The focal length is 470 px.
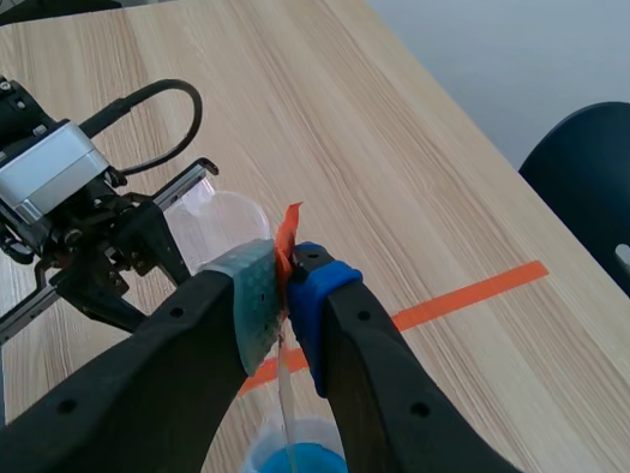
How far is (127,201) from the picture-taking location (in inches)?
11.84

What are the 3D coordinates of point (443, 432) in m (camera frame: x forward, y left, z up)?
(0.061, -0.017, -0.026)

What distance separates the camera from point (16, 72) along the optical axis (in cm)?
68.2

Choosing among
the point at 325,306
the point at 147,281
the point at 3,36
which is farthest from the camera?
the point at 3,36

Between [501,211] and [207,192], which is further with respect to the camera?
[501,211]

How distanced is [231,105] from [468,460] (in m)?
0.651

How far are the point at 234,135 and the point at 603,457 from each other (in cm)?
53.4

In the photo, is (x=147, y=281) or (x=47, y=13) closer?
(x=147, y=281)

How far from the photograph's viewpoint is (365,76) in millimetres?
710

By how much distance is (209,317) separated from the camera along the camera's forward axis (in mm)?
91

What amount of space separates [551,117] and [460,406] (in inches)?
33.50

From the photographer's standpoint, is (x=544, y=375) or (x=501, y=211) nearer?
(x=544, y=375)

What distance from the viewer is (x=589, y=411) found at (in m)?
0.417

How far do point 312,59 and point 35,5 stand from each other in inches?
41.04

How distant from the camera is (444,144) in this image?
2.054 feet

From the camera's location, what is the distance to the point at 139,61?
70.9cm

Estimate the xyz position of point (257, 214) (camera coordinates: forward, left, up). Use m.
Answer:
(0.429, 0.052, 0.020)

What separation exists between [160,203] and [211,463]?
8.75 inches

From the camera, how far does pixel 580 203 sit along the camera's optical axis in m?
0.620

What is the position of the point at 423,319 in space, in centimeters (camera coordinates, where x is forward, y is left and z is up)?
(46.9, -10.9, -8.4)

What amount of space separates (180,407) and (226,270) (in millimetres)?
31

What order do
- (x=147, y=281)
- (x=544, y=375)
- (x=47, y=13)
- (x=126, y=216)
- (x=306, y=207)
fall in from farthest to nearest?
(x=47, y=13) → (x=306, y=207) → (x=147, y=281) → (x=544, y=375) → (x=126, y=216)

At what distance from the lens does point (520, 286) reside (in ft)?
1.628
